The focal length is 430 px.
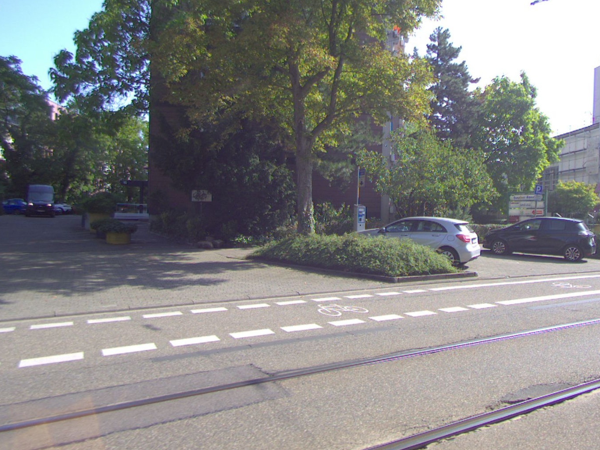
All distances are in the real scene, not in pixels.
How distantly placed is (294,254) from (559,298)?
638 centimetres

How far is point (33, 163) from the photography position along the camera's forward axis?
55.5 metres

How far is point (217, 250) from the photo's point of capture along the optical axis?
14479 mm

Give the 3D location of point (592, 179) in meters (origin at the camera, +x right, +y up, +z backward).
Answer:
(32.25, 4.84, -45.70)

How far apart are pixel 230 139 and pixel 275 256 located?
19.2ft

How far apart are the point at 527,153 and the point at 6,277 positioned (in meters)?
30.7

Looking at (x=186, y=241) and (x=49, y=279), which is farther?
(x=186, y=241)

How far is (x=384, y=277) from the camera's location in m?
9.88

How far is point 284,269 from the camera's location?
11.0 meters

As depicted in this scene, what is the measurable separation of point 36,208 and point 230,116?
2820 centimetres

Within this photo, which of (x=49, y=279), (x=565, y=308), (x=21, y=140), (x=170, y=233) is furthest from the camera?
(x=21, y=140)

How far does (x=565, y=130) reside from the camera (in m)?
49.4

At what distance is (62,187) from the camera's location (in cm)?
6285

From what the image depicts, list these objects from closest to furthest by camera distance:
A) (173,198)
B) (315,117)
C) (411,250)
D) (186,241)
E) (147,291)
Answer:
(147,291) → (411,250) → (315,117) → (186,241) → (173,198)

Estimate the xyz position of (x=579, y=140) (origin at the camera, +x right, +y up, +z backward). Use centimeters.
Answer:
(3235, 932, -4802)

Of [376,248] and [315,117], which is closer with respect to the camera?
[376,248]

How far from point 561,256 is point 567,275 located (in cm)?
551

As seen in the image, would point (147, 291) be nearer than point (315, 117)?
Yes

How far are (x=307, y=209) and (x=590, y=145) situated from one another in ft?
148

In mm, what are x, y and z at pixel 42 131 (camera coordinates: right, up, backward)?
(-32446, 11415, -57141)

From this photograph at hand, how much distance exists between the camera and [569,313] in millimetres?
6596

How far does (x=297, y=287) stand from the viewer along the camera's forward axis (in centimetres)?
864

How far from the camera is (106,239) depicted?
17062 millimetres
